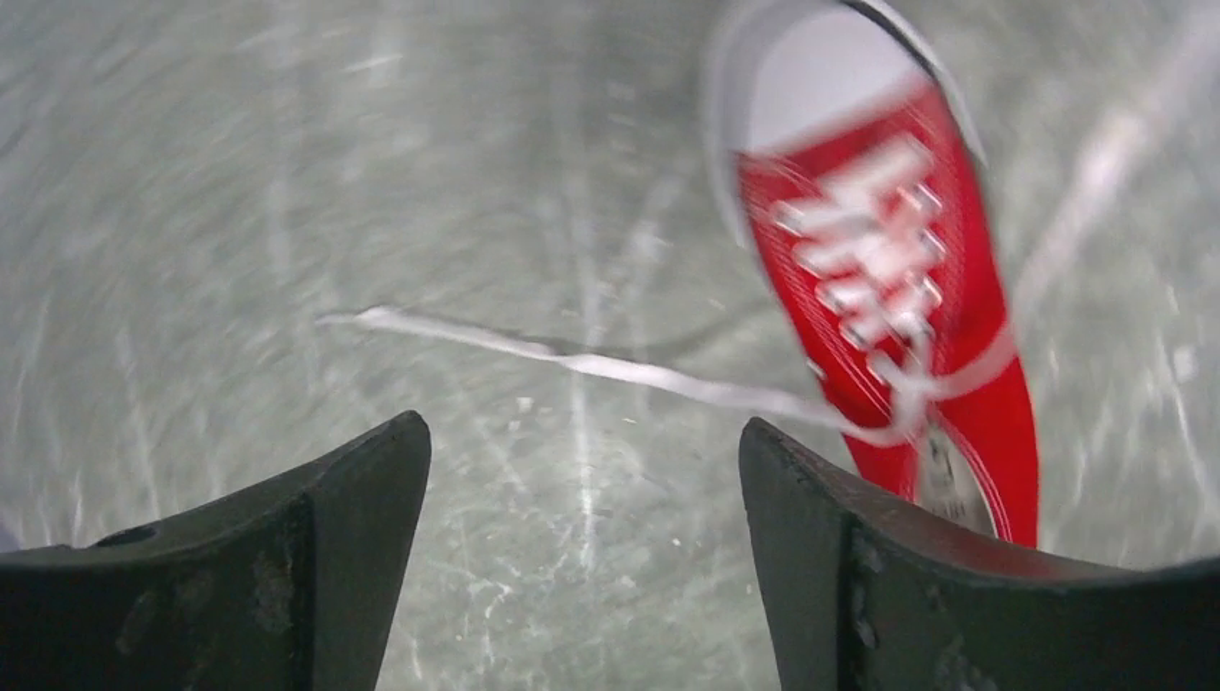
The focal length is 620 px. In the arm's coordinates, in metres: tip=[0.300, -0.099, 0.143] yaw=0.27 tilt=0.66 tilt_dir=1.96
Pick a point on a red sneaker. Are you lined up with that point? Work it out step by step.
Red sneaker: pixel (840, 137)
Spot straight below the gripper: (624, 318)
Error right in the picture: about 0.076 m
Error up in the picture: about 0.073 m
Picture right, in the arm's axes = (cos(yaw), sin(yaw)) = (cos(0.27), sin(0.27)) = (0.964, 0.267)
Picture up, in the arm's axes = (-sin(yaw), cos(yaw)) = (-0.267, 0.964)
Move = error right * picture right + error up * picture up = 0.076 * (0.964, 0.267) + 0.073 * (-0.267, 0.964) = (0.054, 0.091) m
Target = tip + move = (0.300, -0.099) + (0.054, 0.091) = (0.354, -0.008) m
Length of the move = sqrt(0.054^2 + 0.091^2) = 0.106 m
Lined up (within 0.02 m)? 0.106 >= 0.02, so no
